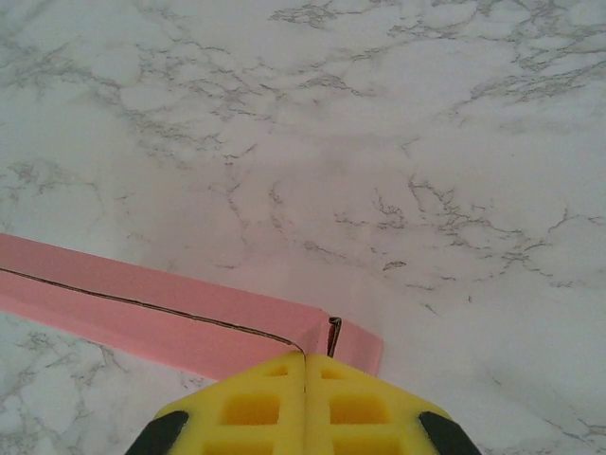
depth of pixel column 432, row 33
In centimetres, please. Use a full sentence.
The distance between the lens and pixel column 432, row 33 is 29 centimetres.
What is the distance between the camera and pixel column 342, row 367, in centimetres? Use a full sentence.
The range from the camera to pixel column 342, row 367 is 8 centimetres.
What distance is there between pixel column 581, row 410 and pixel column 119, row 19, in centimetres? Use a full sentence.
Pixel column 119, row 19 lies at a distance from pixel column 581, row 410 of about 53 centimetres.
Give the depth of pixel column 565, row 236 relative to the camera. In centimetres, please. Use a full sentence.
Pixel column 565, row 236 sits 22 centimetres from the camera.
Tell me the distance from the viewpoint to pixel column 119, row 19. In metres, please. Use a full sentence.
From where the picture was taken, pixel column 119, row 19 is about 0.42 metres away.
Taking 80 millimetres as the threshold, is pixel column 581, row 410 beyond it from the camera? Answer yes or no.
Yes
